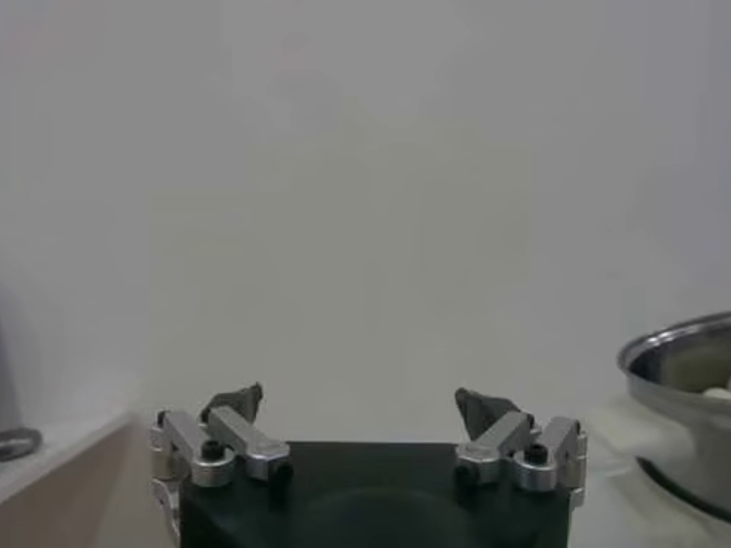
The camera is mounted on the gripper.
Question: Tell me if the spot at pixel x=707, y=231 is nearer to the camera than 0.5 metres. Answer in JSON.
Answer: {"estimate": false}

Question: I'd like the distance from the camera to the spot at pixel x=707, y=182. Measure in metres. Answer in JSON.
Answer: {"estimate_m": 0.655}

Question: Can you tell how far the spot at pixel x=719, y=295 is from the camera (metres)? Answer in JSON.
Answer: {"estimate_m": 0.657}

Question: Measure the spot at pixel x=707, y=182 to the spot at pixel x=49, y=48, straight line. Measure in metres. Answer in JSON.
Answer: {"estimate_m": 0.945}

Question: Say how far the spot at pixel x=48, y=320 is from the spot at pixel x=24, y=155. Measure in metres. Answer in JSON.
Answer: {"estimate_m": 0.253}

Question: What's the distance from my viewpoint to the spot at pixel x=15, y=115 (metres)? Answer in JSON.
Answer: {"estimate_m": 0.712}

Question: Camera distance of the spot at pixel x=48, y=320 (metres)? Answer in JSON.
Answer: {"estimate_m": 0.720}

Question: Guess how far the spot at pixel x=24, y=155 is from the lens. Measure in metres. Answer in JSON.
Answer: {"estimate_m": 0.713}

